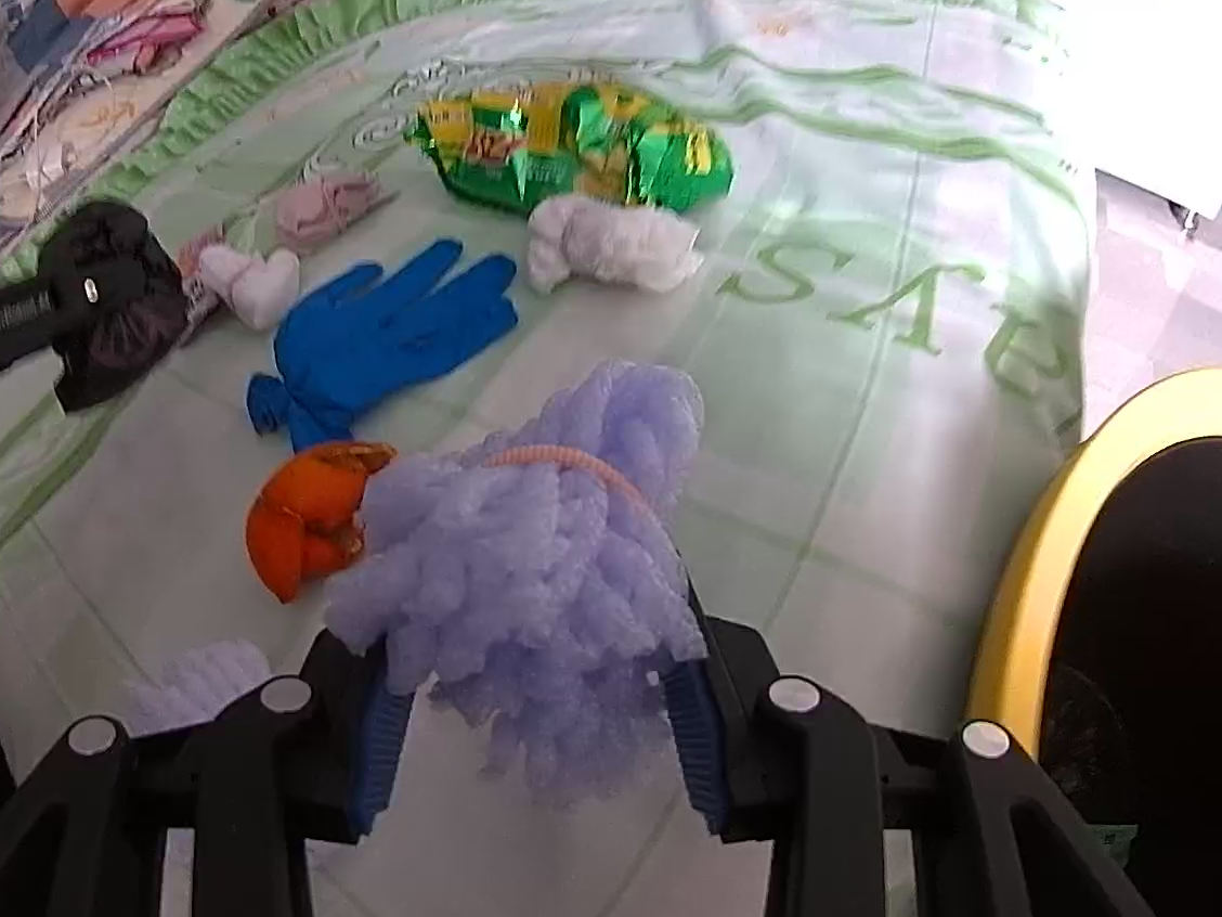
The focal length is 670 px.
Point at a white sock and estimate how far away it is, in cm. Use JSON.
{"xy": [257, 276], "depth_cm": 34.9}
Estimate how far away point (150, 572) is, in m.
0.265
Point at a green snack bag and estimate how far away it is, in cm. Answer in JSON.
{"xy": [571, 146], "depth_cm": 32.8}
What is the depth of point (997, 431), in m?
0.207
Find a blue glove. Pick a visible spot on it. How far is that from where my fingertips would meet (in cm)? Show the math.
Where the fingertips would meet: pixel (546, 583), depth: about 12.9 cm
Blue glove: pixel (387, 336), depth: about 31.6 cm
Ahead = object depth - fingertip depth = 31.6 - 12.9 = 18.7 cm
Right of the fingertips: about -7.5 cm
Down from the fingertips: about -6.7 cm
Total distance = sqrt(ahead^2 + right^2 + down^2) = sqrt(18.7^2 + (-7.5)^2 + (-6.7)^2) = 21.2 cm
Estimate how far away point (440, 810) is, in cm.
17.4
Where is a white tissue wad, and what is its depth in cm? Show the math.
Pixel: (614, 244)
Edges: (613, 285), (615, 204)
Apparent size = sqrt((615 - 613)^2 + (285 - 204)^2) = 81 px
Actual size: about 3.6 cm
Distance = focal length * actual size / apparent size = 670 * 3.6 / 81 = 29.8 cm
